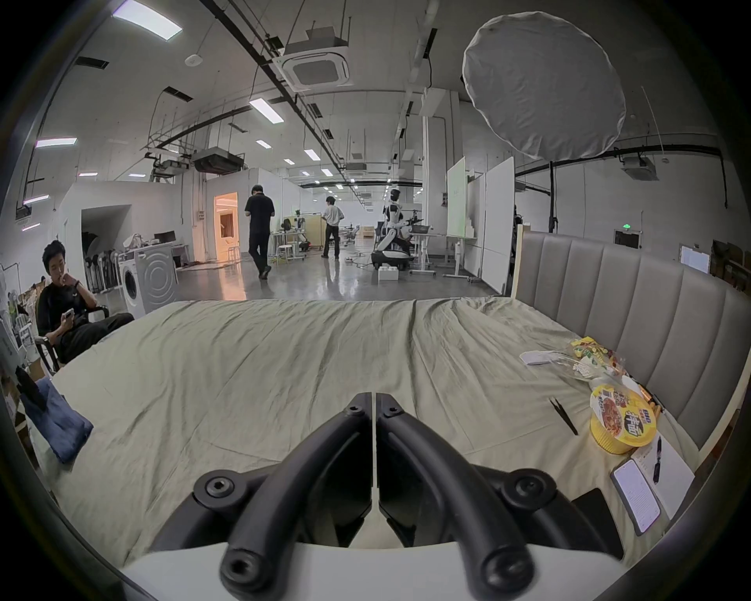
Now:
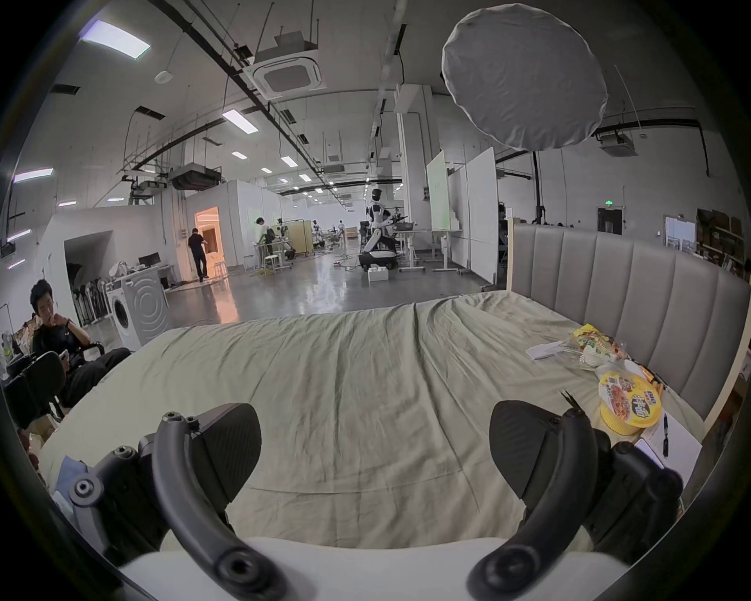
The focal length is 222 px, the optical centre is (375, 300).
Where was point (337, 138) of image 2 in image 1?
[362, 136]
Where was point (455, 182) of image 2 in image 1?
[473, 190]
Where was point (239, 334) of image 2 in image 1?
[240, 311]
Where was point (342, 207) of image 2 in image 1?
[361, 206]
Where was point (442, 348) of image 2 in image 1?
[434, 343]
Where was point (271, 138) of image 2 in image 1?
[296, 130]
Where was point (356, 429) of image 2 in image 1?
[331, 406]
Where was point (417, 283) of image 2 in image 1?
[426, 286]
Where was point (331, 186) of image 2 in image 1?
[352, 183]
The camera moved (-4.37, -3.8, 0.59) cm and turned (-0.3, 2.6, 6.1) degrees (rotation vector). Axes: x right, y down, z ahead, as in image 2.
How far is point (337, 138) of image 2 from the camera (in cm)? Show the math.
Same point in image 1: (362, 136)
Lens distortion: too large to triangulate
Depth by eye ≈ 639.1 cm
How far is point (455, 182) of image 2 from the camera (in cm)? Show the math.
Same point in image 1: (473, 190)
Lens distortion: too large to triangulate
Depth by eye ≈ 346.1 cm
